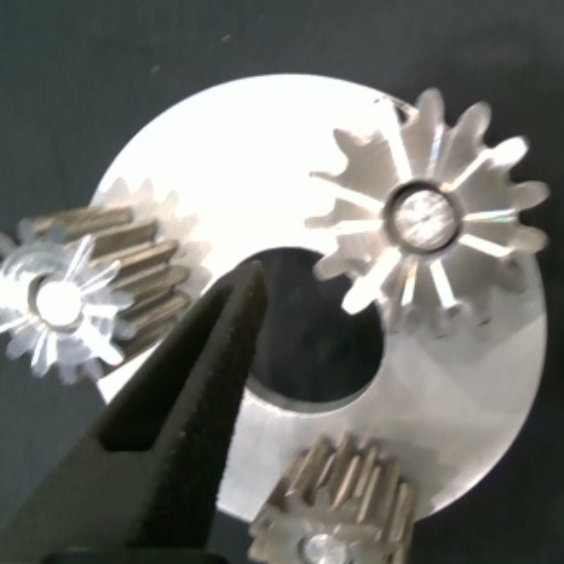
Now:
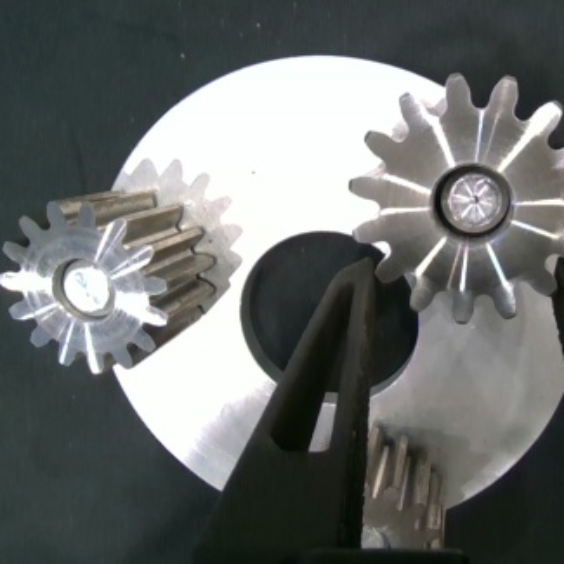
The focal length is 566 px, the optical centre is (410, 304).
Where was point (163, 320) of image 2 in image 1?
[132, 332]
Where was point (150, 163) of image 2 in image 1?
[123, 182]
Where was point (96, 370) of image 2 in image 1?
[67, 381]
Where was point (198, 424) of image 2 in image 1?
hidden
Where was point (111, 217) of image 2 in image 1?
[81, 234]
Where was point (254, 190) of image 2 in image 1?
[223, 201]
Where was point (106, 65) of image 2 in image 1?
[83, 82]
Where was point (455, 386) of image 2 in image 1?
[425, 394]
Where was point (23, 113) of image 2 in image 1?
[7, 130]
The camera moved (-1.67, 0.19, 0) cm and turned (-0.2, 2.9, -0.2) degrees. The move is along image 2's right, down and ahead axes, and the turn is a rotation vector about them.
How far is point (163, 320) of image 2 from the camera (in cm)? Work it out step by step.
In image 1: (132, 332)
Lens distortion: small
With the camera's turn undone = (132, 332) rotated by (0.2, -2.9, 0.2) degrees = (95, 330)
Shift in x = 95 - 163 = -68 px
Pixels from centre = 95 - 410 = -315 px
Depth = (focal length × move right - pixels from centre × move ahead) / shift = (566 × (-1.67) - (-315) × 0) / (-68) = (-945.22 - 0) / (-68) = -945.22 / (-68) = 13.9 cm
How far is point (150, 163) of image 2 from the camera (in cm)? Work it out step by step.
In image 1: (123, 182)
Lens distortion: small
With the camera's turn undone = (123, 182) rotated by (0.2, -2.9, 0.2) degrees = (86, 175)
Shift in x = 86 - 150 = -64 px
Pixels from centre = 86 - 410 = -324 px
Depth = (focal length × move right - pixels from centre × move ahead) / shift = (566 × (-1.67) - (-324) × 0) / (-64) = (-945.22 - 0) / (-64) = -945.22 / (-64) = 14.8 cm
